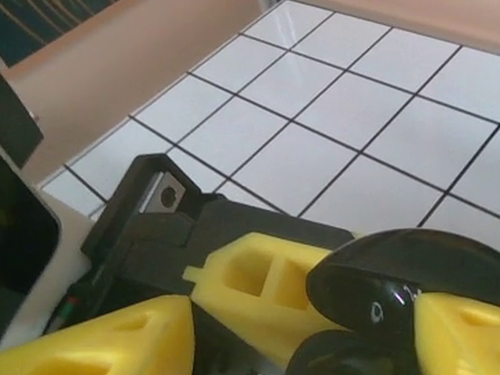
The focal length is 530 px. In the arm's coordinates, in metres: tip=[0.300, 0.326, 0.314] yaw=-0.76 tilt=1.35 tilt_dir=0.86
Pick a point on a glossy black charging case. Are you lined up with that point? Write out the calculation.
Glossy black charging case: pixel (428, 289)
Spot straight below the gripper: (318, 348)
Gap right in the picture: about 0.022 m
Gap up in the picture: about 0.002 m
Picture right, in the arm's axes = (cos(yaw), sin(yaw)) = (cos(-0.76), sin(-0.76)) = (0.725, -0.689)
Picture up, in the arm's axes = (-sin(yaw), cos(yaw)) = (0.689, 0.725)
Move = gap right * picture right + gap up * picture up = 0.022 * (0.725, -0.689) + 0.002 * (0.689, 0.725) = (0.017, -0.014) m
Goal = tip + move = (0.300, 0.326) + (0.017, -0.014) = (0.317, 0.312) m
Distance to move = sqrt(0.017^2 + (-0.014)^2) = 0.022 m
Lined up (within 0.02 m)? 0.022 >= 0.02, so no
